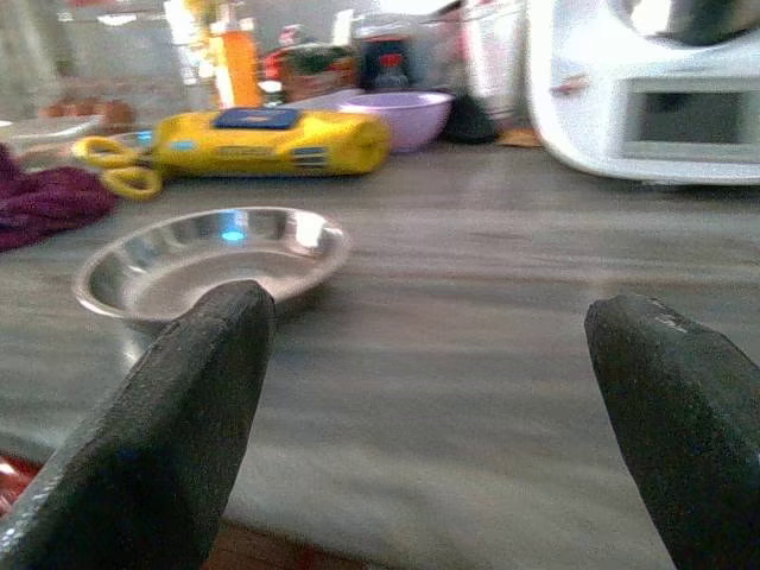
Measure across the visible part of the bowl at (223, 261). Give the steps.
Physical size ~ 15.3 cm
Edges: (76, 296), (344, 233)
Apparent size = sqrt((344 - 76)**2 + (296 - 233)**2) = 275 px
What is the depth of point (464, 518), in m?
0.165
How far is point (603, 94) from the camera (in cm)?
45.9
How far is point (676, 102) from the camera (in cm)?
43.6
